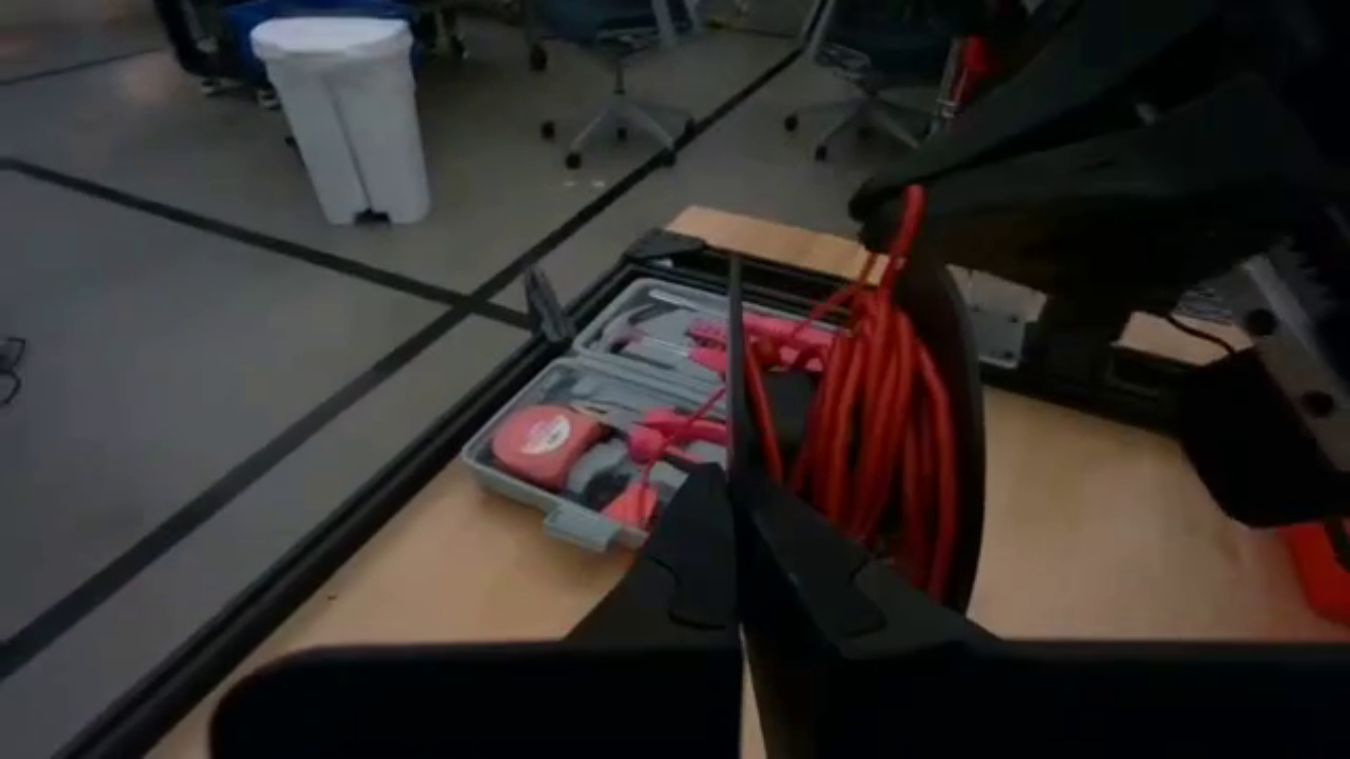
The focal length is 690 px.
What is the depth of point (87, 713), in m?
1.090
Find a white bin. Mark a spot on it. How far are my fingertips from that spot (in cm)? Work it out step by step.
Where the fingertips would meet: pixel (742, 504), depth: about 11.0 cm
White bin: pixel (340, 70), depth: about 202.4 cm
Ahead = object depth - fingertip depth = 202.4 - 11.0 = 191.4 cm
Right of the fingertips: about -102.3 cm
Down from the fingertips: about -96.1 cm
Total distance = sqrt(ahead^2 + right^2 + down^2) = sqrt(191.4^2 + (-102.3)^2 + (-96.1)^2) = 237.3 cm
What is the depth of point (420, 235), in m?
2.337
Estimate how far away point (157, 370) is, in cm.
176.1
